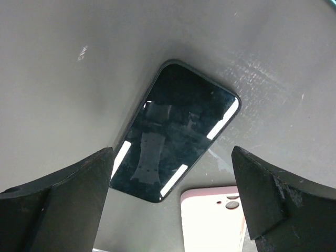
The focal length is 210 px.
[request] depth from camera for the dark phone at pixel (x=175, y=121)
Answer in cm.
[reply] 17.3 centimetres
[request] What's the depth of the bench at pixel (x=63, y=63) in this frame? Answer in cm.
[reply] 15.3 centimetres
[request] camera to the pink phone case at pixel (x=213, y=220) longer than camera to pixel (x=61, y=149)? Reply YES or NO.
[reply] YES
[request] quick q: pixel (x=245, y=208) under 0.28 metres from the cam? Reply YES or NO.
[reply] YES
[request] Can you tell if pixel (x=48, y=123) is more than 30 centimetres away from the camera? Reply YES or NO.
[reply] NO
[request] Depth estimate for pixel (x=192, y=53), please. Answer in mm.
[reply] 149 millimetres
